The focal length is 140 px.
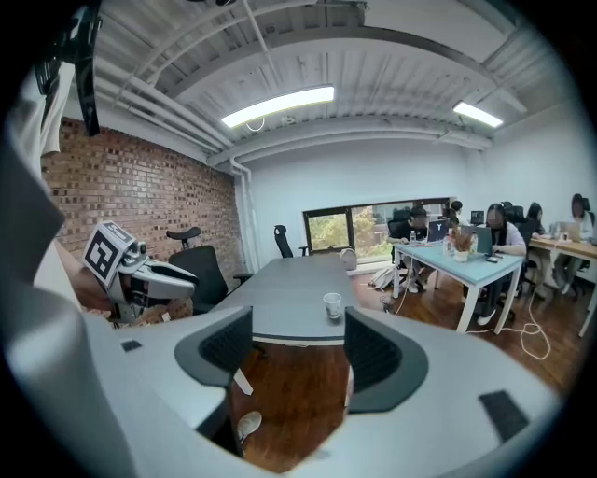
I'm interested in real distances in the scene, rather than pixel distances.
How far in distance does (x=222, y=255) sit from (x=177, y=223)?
0.956 m

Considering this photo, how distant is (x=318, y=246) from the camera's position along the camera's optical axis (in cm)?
290.2

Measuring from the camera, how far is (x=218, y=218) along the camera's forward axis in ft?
7.444

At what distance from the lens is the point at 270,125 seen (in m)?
2.152

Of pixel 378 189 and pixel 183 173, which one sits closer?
pixel 183 173

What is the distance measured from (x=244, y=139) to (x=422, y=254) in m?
3.321

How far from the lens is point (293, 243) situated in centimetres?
277.3

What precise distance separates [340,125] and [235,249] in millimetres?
2834

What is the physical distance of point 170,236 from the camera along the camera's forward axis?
3.200 feet

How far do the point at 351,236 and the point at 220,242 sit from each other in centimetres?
245.9

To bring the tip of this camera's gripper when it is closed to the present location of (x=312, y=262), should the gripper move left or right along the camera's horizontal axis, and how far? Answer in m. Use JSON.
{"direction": "right", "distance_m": 0.146}

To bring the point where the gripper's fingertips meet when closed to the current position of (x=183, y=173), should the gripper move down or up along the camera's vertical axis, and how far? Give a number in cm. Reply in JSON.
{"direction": "up", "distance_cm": 95.8}

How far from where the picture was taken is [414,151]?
2163 mm

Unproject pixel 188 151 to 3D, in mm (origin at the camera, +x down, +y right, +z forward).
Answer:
(-1287, -1619, 1582)

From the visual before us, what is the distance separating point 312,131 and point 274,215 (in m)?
1.622

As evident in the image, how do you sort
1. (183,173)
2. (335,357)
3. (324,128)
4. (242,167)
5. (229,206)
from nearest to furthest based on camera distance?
1. (335,357)
2. (183,173)
3. (324,128)
4. (242,167)
5. (229,206)

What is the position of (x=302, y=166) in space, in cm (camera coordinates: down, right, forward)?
(-138.1, 8.9, 253.5)

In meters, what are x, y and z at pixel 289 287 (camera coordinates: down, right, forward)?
(0.329, -0.057, 0.920)

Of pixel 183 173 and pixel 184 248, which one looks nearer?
pixel 184 248

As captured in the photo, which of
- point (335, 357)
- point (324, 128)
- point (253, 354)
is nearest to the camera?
point (335, 357)

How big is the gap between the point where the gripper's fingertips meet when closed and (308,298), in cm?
70.5

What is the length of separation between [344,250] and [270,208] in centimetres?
168.5

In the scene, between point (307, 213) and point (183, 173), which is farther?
point (307, 213)

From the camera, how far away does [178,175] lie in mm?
1459

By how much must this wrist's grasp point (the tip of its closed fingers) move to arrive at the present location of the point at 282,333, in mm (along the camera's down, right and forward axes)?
(324, -56, 387)

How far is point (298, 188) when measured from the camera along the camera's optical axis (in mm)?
2607

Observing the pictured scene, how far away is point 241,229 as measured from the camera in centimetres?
290.5
